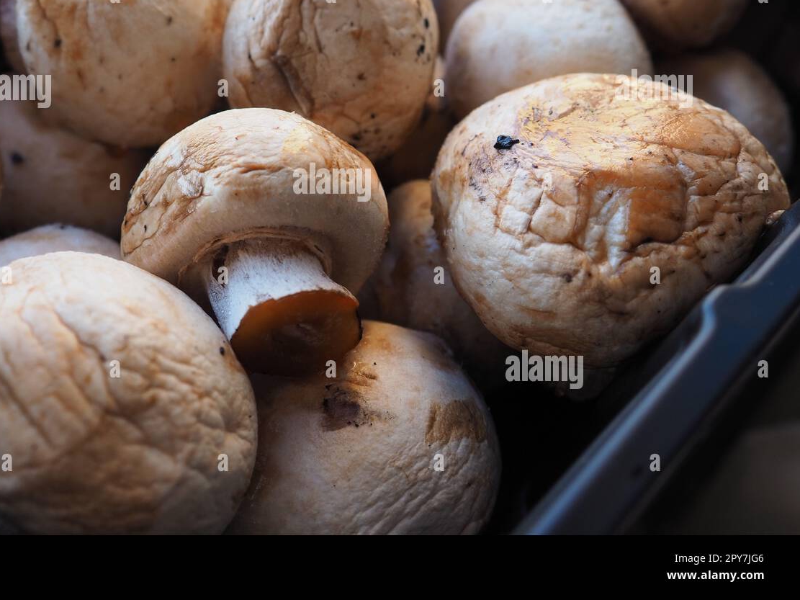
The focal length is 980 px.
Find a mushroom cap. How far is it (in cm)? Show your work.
Pixel: (598, 212)
Edge pixels: (441, 238), (780, 178)
Apparent size = sqrt((780 - 441)**2 + (238 - 178)**2) = 344 px
Actual size ~ 5.2 cm
Depth = focal length * actual size / apparent size = 980 * 5.2 / 344 = 14.8 cm
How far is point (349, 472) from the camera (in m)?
0.15
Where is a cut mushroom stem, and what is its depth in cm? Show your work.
Pixel: (281, 306)
Edge pixels: (215, 257), (344, 353)
Apparent size = sqrt((344 - 215)**2 + (353 - 257)**2) = 161 px
Actual size ~ 2.4 cm
Depth = focal length * actual size / apparent size = 980 * 2.4 / 161 = 14.6 cm
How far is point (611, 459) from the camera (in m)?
0.12
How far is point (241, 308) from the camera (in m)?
0.14
